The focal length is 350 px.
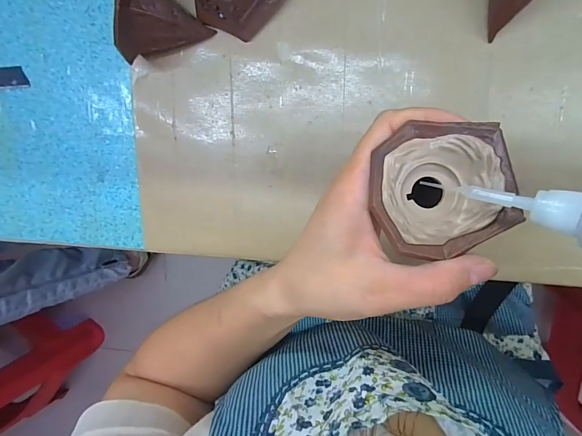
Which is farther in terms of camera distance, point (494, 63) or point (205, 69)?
point (205, 69)

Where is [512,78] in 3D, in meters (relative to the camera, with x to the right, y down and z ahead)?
(0.153, -0.097, 0.238)

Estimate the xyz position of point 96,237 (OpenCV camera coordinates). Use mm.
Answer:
(-181, 18, 338)

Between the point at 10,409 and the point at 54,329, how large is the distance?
0.836ft

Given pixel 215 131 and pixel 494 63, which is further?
pixel 215 131

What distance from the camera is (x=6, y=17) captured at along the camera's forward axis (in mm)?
310

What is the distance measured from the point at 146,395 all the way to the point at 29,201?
0.211 metres

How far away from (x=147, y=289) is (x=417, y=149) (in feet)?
4.036

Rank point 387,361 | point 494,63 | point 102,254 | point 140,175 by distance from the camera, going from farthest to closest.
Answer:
point 102,254
point 140,175
point 494,63
point 387,361

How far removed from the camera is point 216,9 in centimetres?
24.8

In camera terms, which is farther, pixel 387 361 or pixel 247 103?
pixel 247 103

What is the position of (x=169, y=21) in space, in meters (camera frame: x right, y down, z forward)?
(-0.085, -0.138, 0.252)

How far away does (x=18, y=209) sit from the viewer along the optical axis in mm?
348

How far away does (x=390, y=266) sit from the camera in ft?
0.547

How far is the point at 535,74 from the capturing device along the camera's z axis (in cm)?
23.5

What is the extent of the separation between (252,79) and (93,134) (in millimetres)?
150

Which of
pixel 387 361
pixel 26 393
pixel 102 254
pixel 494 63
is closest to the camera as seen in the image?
pixel 387 361

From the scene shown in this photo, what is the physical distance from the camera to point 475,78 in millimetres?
244

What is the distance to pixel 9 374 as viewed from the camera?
1.127 m

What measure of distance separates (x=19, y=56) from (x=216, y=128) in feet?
0.621

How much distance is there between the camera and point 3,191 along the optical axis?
34.9 cm

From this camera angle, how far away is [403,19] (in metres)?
0.246

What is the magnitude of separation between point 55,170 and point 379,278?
311 mm
